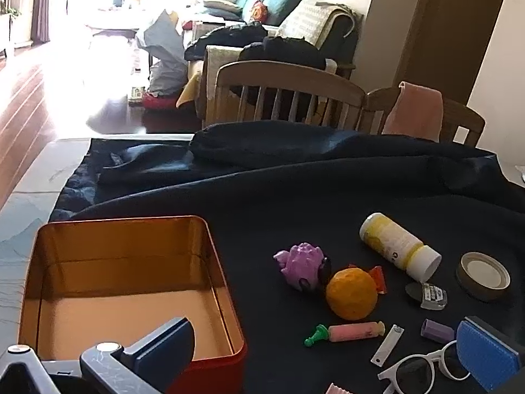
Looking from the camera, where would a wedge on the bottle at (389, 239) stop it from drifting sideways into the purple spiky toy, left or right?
Left

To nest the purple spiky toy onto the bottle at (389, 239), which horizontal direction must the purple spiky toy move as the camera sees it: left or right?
Right

